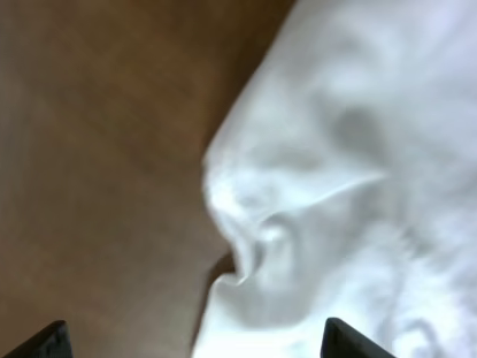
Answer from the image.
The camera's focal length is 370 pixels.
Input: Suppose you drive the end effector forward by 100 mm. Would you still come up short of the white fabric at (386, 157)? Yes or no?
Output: no
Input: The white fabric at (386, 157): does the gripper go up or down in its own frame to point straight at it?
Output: The gripper should go up.
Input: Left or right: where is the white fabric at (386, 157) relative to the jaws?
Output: Should be right.
